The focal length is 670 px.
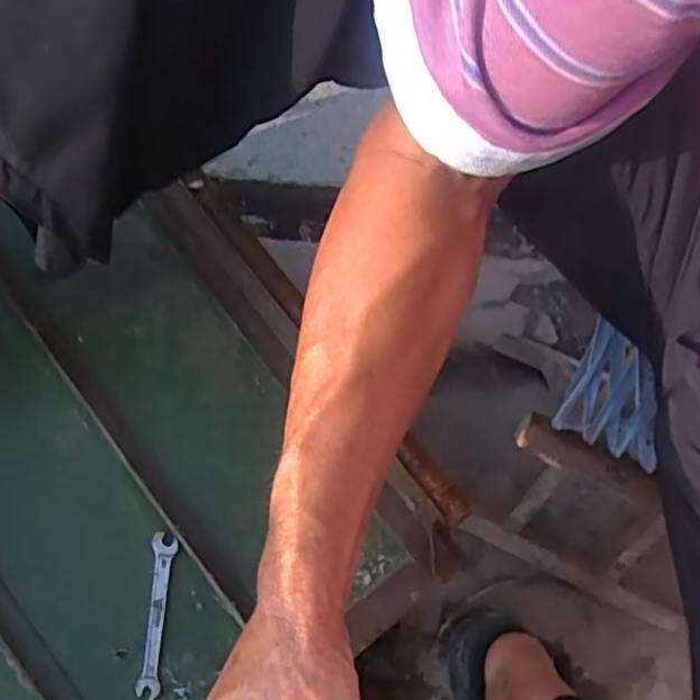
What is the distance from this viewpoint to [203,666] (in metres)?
0.398

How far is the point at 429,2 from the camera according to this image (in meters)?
0.306

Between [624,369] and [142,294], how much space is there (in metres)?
0.378

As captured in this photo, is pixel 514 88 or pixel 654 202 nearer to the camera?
pixel 514 88

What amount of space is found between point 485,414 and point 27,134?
2.081 ft

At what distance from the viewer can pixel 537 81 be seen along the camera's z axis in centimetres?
28.5

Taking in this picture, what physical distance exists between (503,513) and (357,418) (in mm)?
532

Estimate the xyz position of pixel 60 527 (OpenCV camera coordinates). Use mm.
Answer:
(-191, 117, 408)

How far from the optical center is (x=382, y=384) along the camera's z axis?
32.8 cm

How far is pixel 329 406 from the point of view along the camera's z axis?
1.030ft

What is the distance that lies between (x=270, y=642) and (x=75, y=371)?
0.852 feet

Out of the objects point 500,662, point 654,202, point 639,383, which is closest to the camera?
point 654,202

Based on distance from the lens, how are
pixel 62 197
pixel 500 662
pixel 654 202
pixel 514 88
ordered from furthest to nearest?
pixel 500 662, pixel 654 202, pixel 62 197, pixel 514 88

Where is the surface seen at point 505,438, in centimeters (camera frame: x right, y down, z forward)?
(18.7, 11.4, 83.4)

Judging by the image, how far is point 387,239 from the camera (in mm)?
327

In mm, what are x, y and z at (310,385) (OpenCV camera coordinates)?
(-20, 19, 323)

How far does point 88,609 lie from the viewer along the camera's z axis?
38.8 cm

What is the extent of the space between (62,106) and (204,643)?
320mm

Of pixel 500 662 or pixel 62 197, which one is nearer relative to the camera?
pixel 62 197

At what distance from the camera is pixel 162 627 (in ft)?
1.303

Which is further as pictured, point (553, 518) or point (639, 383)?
point (553, 518)

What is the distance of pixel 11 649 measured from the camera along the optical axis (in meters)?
0.359

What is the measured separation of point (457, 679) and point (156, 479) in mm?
430
